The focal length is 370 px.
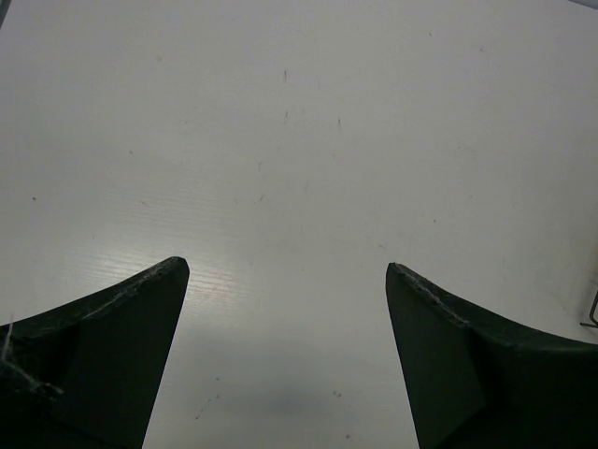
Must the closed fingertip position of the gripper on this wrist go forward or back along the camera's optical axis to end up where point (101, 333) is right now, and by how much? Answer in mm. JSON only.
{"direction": "back", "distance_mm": 61}

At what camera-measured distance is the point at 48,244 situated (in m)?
0.33

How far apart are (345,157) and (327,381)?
0.786 ft

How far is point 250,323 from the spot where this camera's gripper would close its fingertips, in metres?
0.22

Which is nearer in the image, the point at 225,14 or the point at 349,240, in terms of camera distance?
the point at 349,240

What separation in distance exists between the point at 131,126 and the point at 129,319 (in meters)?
0.32

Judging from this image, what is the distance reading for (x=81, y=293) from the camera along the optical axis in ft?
1.07

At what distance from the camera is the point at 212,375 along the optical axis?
0.34 m

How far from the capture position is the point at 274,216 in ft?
1.26

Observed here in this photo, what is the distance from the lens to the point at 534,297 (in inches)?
17.07

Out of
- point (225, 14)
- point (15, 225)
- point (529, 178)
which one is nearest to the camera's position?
point (15, 225)

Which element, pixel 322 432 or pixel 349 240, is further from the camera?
pixel 349 240

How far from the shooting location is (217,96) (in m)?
0.40

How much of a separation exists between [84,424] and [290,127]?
0.37 metres

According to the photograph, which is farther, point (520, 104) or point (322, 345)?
point (520, 104)

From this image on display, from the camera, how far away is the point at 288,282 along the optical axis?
1.221 feet

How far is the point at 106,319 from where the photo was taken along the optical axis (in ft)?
0.30

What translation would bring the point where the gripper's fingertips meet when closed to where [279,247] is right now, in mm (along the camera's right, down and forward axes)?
(-14, 3, 229)

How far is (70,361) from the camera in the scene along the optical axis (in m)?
0.08

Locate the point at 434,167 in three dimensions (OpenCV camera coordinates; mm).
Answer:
(164, -73, 444)

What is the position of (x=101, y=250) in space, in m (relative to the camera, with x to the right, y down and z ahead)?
(-0.184, 0.021, 0.340)

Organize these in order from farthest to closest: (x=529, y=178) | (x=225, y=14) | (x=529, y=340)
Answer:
1. (x=529, y=178)
2. (x=225, y=14)
3. (x=529, y=340)

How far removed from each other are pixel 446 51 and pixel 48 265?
532 mm

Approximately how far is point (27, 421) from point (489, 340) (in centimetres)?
8.9

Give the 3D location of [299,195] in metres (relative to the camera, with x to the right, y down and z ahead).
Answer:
(0.000, -0.036, 0.397)

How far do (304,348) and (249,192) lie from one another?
16.8 cm

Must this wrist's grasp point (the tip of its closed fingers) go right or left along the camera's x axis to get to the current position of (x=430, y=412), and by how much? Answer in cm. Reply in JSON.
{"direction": "right", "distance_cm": 4.2}
